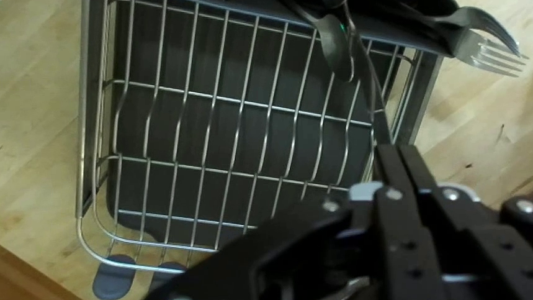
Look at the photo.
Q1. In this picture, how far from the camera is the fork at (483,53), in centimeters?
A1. 37.0 centimeters.

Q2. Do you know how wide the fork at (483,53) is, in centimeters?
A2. 2.4 centimeters.

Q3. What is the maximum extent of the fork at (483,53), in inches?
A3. 2.2 inches.

